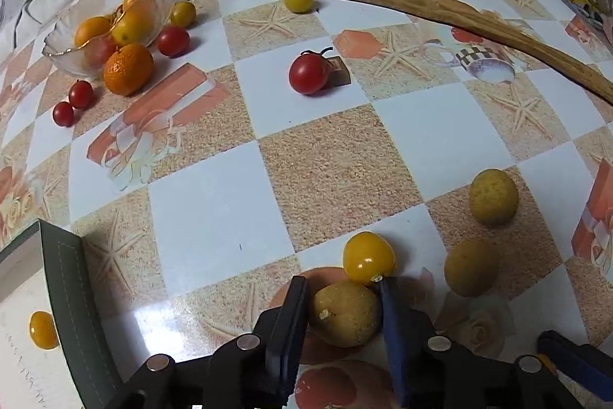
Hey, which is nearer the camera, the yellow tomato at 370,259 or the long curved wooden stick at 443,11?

The yellow tomato

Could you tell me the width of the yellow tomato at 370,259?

2.1 centimeters

